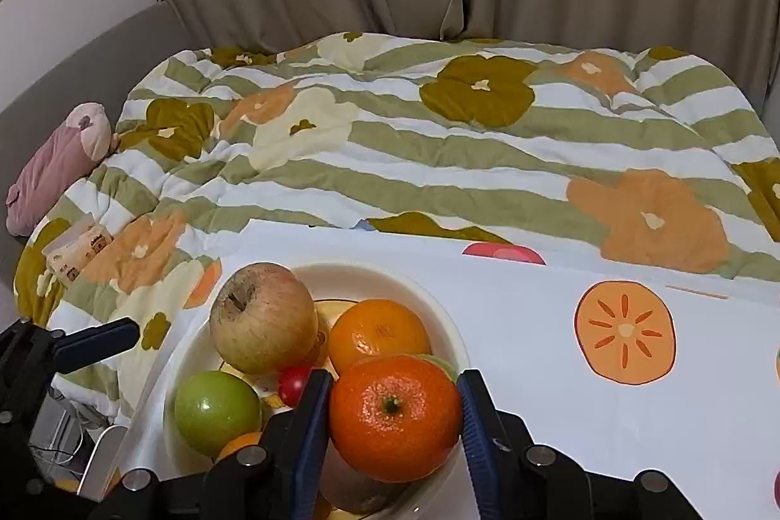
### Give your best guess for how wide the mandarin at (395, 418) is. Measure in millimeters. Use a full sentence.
To grasp the mandarin at (395, 418), the gripper must open about 36 millimetres.

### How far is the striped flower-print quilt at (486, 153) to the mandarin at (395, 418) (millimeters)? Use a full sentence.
The 3D distance between the striped flower-print quilt at (486, 153) and the mandarin at (395, 418) comes to 641 millimetres.

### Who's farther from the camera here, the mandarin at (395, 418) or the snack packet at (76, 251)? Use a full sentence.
Seen from the camera, of the mandarin at (395, 418) and the snack packet at (76, 251) the further one is the snack packet.

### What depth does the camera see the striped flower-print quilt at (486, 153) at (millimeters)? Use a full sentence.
Seen from the camera, the striped flower-print quilt at (486, 153) lies at a depth of 654 millimetres.

